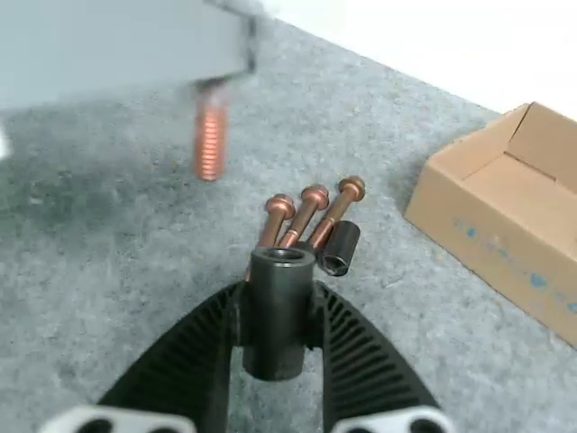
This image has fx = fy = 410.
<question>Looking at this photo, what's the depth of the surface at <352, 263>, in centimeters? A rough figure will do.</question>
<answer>25</answer>
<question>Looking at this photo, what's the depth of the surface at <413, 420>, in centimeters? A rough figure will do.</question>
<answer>8</answer>
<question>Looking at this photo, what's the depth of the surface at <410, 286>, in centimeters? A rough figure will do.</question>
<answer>24</answer>
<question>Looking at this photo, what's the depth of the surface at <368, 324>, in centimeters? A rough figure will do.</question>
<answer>11</answer>
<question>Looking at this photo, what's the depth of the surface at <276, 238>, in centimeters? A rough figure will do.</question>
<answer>25</answer>
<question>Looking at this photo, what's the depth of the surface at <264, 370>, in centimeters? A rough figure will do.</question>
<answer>12</answer>
